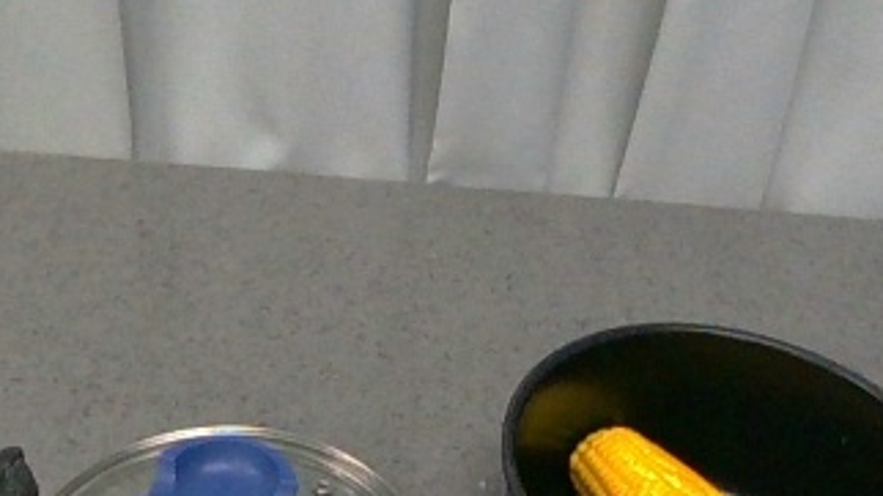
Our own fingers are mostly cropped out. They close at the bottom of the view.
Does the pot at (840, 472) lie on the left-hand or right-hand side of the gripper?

Right

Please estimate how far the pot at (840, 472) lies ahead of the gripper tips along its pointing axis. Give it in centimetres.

Approximately 27.0cm

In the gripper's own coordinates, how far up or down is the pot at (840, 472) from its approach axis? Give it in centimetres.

Down by 22.0cm

